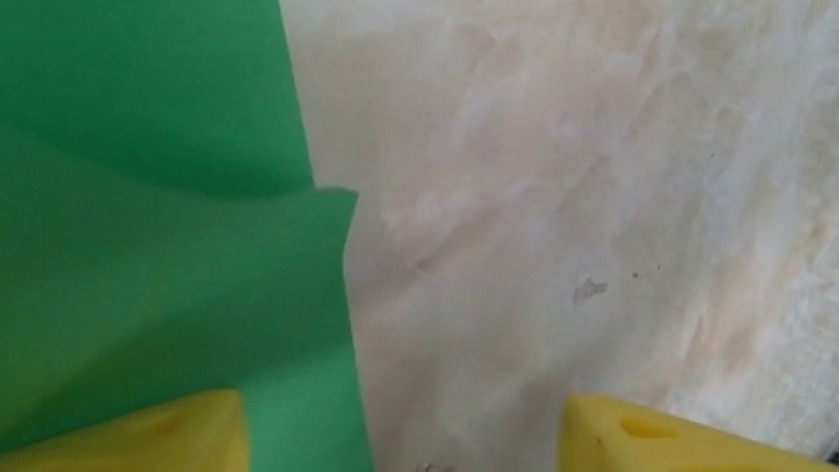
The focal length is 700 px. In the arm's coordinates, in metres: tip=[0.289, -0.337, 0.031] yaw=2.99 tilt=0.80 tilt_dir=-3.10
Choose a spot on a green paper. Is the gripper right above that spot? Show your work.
Green paper: pixel (55, 97)
Going straight down, the gripper lands at: (326, 374)
Offset right in the image: about -0.032 m
Offset up in the image: about 0.047 m
Image right, in the arm's axes = (cos(yaw), sin(yaw)) = (cos(2.99), sin(2.99)) = (-0.989, 0.151)
Image up, in the arm's axes = (-sin(yaw), cos(yaw)) = (-0.151, -0.989)
Move = offset right * image right + offset up * image up = -0.032 * (-0.989, 0.151) + 0.047 * (-0.151, -0.989) = (0.025, -0.051) m
New position = tip + move = (0.289, -0.337) + (0.025, -0.051) = (0.314, -0.388) m
Distance to move = sqrt(0.025^2 + (-0.051)^2) = 0.057 m
Lined up (within 0.02 m)? 0.057 >= 0.02, so no
